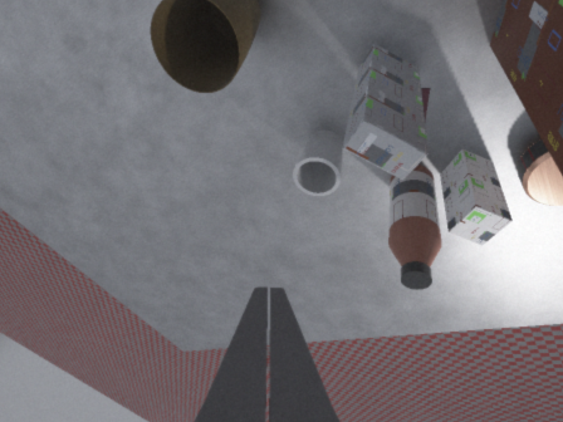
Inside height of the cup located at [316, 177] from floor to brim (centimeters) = 6.5
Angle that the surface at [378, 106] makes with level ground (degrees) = 90
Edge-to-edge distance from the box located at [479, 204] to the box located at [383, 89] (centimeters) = 10.7
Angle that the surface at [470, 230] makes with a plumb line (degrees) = 90
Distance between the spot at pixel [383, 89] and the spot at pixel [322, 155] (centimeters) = 11.7
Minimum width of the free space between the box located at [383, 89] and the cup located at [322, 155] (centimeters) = 7.9
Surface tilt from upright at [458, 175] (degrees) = 0
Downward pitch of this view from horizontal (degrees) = 46
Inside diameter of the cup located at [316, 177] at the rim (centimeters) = 4.8
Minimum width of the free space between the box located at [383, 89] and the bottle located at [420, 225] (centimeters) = 10.2
